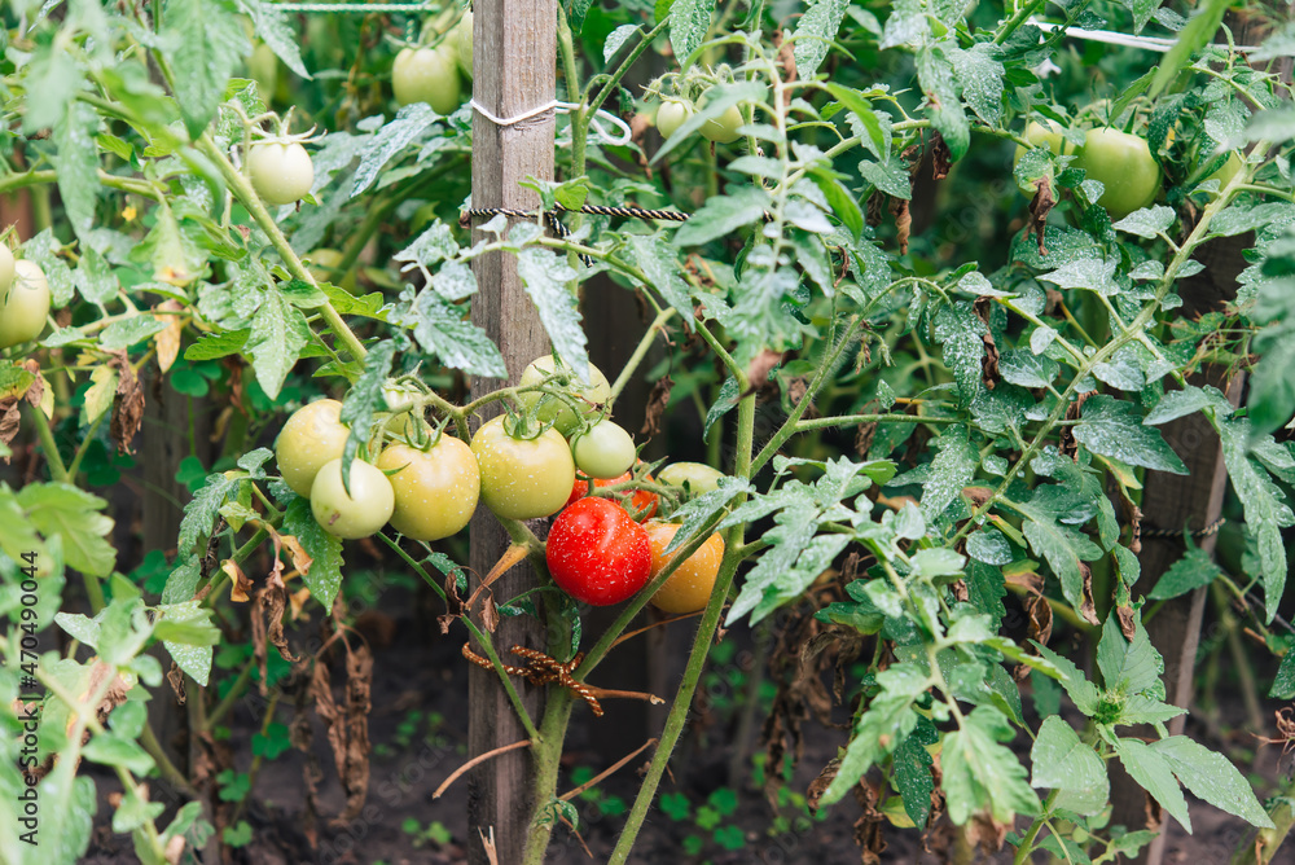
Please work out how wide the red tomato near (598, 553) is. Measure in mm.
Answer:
57 mm.
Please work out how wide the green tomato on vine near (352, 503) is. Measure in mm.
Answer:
42 mm.
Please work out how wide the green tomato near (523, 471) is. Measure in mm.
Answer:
55 mm.
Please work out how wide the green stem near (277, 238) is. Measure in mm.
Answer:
7 mm.
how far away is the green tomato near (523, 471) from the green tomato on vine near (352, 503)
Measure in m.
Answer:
0.098 m.
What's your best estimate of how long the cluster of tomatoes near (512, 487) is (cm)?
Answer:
24.9 cm.
